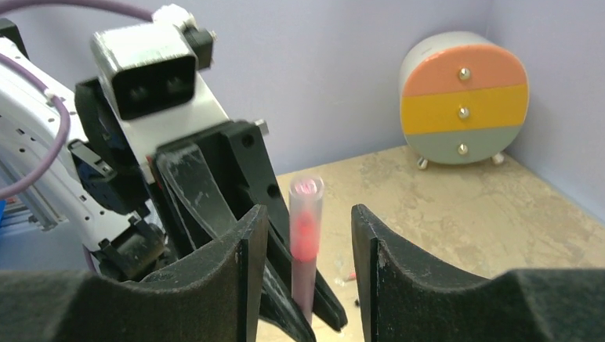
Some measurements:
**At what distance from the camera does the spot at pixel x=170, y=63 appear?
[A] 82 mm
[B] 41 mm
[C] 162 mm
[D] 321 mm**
C

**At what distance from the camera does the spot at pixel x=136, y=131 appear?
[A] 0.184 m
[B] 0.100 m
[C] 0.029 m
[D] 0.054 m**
A

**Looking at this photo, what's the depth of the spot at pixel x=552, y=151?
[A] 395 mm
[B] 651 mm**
B

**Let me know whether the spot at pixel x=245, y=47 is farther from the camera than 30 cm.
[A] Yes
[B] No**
A

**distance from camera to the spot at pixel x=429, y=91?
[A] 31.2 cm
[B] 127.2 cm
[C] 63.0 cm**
C

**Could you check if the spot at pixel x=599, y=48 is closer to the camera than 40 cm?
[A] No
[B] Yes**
A

